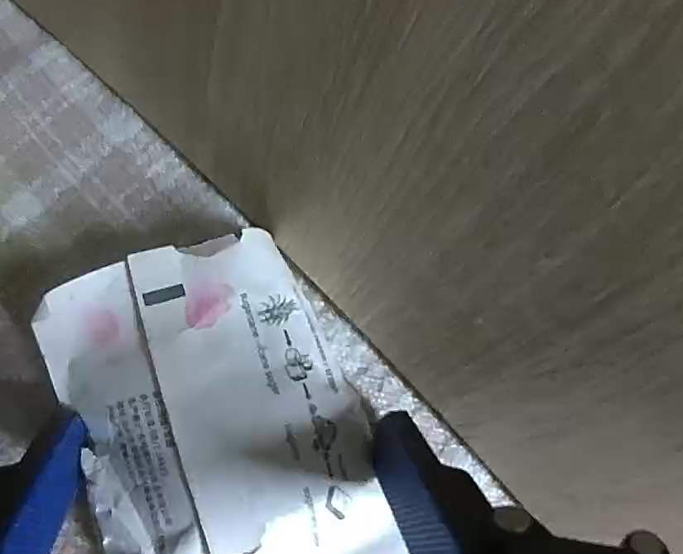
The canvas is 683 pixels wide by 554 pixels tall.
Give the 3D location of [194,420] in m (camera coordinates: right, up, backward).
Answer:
(-0.032, -0.032, -0.107)

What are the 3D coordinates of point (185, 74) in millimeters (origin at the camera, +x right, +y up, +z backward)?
(-37, 51, -116)

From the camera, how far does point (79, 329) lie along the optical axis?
0.108m

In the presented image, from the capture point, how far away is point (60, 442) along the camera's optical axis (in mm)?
90

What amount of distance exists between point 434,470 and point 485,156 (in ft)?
0.192

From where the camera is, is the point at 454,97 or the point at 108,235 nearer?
the point at 454,97

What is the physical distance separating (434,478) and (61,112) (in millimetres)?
150

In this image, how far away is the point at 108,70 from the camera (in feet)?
0.457

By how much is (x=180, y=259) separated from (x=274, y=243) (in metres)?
0.024

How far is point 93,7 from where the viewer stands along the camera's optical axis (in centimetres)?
12.2

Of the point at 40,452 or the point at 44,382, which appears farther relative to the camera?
the point at 44,382

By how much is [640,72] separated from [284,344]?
9.3 cm

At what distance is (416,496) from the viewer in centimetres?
9.2

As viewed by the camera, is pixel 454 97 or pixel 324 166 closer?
pixel 454 97

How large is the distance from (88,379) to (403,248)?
0.252ft

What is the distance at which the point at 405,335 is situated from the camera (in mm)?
122

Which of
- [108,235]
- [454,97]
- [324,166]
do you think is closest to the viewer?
[454,97]

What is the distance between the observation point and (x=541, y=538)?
0.074 metres

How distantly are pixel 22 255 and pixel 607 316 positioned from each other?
14.2cm

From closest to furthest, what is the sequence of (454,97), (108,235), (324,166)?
(454,97), (324,166), (108,235)

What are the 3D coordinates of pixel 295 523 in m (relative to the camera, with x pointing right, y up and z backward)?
(-0.008, -0.057, -0.107)

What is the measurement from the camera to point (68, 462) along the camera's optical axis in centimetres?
9.3

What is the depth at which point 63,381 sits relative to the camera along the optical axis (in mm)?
105
